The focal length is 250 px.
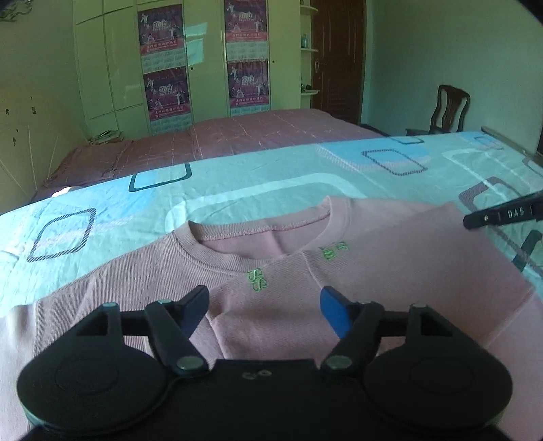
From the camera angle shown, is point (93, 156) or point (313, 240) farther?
point (93, 156)

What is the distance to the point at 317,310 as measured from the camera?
0.575ft

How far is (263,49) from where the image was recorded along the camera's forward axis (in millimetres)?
1865

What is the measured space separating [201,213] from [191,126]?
58.55 inches

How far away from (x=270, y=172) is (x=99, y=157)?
139.4 centimetres

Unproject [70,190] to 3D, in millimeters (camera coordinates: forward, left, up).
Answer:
(897, 900, 184)

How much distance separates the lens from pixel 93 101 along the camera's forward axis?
5.196 ft

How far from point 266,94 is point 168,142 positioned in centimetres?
119.3

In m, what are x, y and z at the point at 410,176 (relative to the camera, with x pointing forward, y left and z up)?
(0.375, -0.245, 0.092)

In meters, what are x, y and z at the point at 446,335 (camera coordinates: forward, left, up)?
(0.068, -0.065, -0.038)

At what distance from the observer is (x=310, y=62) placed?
2.414 m

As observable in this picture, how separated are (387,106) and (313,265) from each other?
3240mm

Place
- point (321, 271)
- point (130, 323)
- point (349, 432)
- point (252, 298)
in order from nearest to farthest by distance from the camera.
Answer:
1. point (349, 432)
2. point (130, 323)
3. point (252, 298)
4. point (321, 271)

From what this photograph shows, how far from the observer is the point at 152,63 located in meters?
1.620

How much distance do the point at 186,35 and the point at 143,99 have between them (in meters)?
0.669

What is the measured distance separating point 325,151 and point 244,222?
25.5cm

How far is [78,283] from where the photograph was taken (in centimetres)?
19.8

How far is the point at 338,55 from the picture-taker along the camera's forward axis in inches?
96.14

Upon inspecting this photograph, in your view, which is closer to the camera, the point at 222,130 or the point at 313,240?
the point at 313,240

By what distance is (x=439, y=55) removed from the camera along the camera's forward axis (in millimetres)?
1619

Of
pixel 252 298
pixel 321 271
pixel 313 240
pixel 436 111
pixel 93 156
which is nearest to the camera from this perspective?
pixel 252 298

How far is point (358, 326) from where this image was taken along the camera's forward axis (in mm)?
79

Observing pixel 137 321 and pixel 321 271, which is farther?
pixel 321 271
